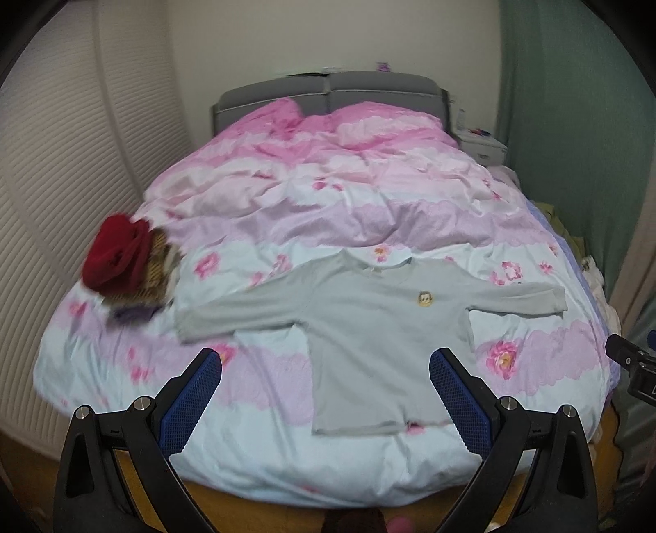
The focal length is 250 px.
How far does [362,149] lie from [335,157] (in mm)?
193

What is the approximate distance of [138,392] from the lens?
37.9 cm

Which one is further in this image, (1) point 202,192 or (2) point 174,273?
(1) point 202,192

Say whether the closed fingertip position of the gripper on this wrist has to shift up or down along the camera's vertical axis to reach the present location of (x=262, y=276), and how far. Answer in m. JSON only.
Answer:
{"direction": "up", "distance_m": 0.039}

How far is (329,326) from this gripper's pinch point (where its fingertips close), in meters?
0.34

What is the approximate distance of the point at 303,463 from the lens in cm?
29.9

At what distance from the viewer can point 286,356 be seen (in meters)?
0.44

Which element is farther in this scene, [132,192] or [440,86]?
[440,86]

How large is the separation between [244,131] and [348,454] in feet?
4.37

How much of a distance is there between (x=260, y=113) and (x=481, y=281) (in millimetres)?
1402

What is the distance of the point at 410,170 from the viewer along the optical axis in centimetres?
70.2

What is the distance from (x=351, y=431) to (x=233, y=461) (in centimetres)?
19.5

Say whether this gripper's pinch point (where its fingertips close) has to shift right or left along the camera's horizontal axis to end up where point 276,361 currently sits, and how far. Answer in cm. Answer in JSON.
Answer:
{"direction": "left", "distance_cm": 8.8}

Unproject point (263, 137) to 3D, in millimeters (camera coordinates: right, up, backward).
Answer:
(-282, 649, -1004)

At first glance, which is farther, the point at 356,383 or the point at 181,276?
the point at 181,276

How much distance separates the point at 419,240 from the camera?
0.57 m

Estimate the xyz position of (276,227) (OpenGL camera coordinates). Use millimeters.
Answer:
(-121, 126, -608)

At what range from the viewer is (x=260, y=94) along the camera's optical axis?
1.54 m

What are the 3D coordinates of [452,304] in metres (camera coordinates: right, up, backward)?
(0.254, -0.052, -0.456)

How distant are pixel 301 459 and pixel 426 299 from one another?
0.37 meters

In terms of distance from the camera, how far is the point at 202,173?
77.6 cm

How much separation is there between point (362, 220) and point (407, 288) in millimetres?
202

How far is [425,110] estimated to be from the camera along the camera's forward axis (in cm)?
150.2

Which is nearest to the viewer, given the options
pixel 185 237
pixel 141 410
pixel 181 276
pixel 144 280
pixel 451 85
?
pixel 141 410

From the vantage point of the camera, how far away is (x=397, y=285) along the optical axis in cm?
51.0

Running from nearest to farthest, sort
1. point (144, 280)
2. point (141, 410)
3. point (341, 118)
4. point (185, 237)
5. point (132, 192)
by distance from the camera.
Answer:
point (141, 410), point (144, 280), point (185, 237), point (341, 118), point (132, 192)

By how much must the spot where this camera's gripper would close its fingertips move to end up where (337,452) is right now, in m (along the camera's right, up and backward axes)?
(0.019, -0.225, -0.181)
